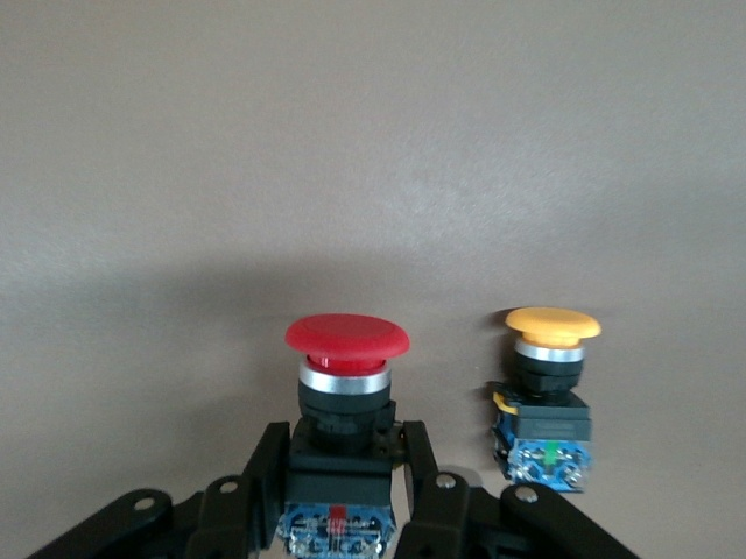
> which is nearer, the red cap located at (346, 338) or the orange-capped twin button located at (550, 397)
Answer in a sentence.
Of the red cap located at (346, 338) and the orange-capped twin button located at (550, 397), the one in front from the camera's view is the red cap.
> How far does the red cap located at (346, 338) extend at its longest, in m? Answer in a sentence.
The object referred to as the red cap located at (346, 338) is roughly 0.036 m long.
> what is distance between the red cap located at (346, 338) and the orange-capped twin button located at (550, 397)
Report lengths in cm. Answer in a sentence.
The distance from the red cap located at (346, 338) to the orange-capped twin button located at (550, 397) is 10.9 cm.
